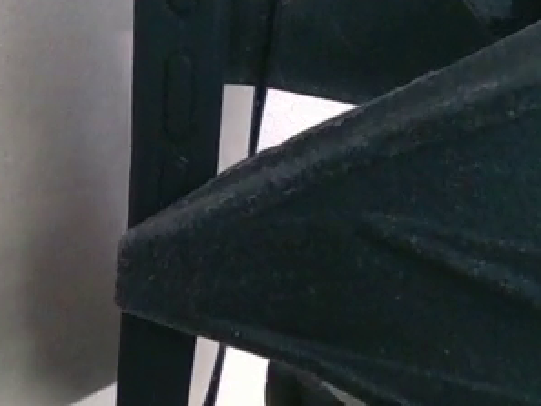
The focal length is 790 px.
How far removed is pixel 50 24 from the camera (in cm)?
16.9

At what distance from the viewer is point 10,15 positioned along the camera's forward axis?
160mm

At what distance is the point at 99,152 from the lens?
183 mm

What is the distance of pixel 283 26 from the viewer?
6.54 inches

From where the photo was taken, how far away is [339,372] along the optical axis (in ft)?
0.333

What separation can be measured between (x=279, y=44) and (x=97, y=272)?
69 mm

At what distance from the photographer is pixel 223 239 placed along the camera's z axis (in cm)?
9.8

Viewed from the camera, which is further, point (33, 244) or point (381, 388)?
point (33, 244)

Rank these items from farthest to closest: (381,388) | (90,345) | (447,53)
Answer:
(90,345), (447,53), (381,388)

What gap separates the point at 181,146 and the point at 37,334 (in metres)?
0.091

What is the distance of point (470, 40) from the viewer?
0.164 metres

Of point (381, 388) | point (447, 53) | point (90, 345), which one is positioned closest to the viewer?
point (381, 388)

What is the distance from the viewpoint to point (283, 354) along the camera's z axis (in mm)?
103

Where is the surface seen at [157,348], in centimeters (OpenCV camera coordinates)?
(-1.9, 2.4, 12.5)

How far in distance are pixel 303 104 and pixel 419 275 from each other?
0.507ft

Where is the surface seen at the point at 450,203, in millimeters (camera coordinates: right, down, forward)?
(19, 0, 90)

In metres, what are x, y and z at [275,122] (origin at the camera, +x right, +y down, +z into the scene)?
(0.000, -0.023, 0.236)

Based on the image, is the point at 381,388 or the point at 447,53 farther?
the point at 447,53

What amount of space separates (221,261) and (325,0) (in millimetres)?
81

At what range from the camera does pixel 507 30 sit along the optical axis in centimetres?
16.2

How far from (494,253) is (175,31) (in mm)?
45

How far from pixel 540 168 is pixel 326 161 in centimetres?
2.2
